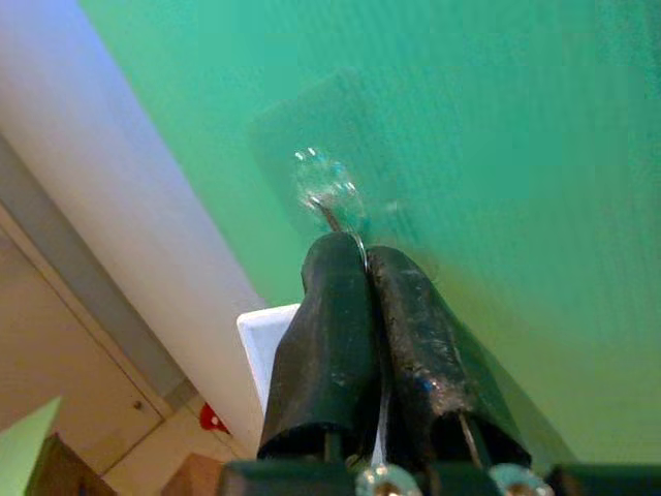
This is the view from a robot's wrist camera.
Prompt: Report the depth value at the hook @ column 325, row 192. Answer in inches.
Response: About 4.4 inches

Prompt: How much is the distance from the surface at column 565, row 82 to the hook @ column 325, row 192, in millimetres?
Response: About 62 millimetres

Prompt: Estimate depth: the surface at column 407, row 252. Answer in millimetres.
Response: About 106 millimetres

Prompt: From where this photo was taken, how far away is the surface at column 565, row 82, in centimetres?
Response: About 6.6 centimetres

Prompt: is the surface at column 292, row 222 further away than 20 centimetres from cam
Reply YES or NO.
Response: NO

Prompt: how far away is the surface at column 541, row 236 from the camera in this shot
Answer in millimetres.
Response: About 81 millimetres

